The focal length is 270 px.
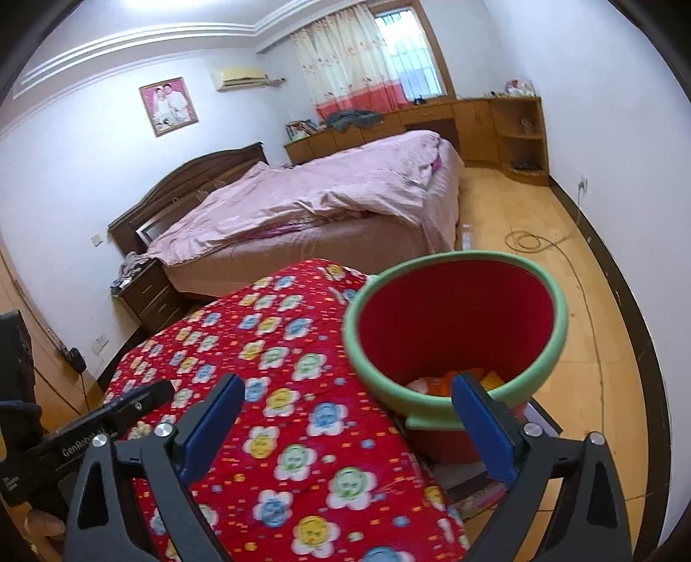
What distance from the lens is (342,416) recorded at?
8.94 inches

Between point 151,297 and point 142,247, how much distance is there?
53.5cm

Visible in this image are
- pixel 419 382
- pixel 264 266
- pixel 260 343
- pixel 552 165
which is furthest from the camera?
pixel 552 165

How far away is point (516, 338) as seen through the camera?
1.065 feet

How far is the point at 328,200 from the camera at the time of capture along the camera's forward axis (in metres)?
0.883

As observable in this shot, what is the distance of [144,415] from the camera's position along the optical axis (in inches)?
5.22

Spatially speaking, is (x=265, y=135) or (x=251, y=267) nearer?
(x=251, y=267)

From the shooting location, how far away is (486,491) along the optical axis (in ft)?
0.948

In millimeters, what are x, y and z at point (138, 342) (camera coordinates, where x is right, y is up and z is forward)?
(-1757, -354, 1718)

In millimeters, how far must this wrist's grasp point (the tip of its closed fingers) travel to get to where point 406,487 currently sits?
117

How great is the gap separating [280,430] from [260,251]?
973 mm

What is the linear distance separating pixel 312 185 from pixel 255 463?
1.380m

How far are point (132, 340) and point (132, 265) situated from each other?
0.638m

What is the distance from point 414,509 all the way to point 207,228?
1.800 metres

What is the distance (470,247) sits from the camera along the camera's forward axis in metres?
1.343

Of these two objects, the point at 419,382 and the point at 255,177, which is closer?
the point at 419,382

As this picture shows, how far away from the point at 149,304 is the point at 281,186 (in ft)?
4.264

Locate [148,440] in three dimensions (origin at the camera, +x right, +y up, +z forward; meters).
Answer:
(-0.062, -0.044, 0.057)

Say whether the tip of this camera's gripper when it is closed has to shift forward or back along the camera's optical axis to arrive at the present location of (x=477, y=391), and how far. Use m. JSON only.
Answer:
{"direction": "back", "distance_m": 0.042}

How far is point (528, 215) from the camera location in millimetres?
1409

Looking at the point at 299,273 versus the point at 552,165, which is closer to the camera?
the point at 299,273

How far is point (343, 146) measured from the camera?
9.604ft

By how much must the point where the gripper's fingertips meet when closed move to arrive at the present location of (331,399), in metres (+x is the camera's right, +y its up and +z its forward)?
(-0.016, -0.059, 0.116)

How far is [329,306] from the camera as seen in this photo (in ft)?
1.205

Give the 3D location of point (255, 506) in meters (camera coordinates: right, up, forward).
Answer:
(-0.081, -0.181, 0.172)

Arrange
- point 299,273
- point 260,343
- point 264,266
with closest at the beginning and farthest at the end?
point 260,343
point 299,273
point 264,266

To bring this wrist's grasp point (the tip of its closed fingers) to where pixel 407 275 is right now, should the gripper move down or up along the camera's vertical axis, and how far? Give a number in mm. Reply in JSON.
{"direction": "up", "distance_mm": 72}
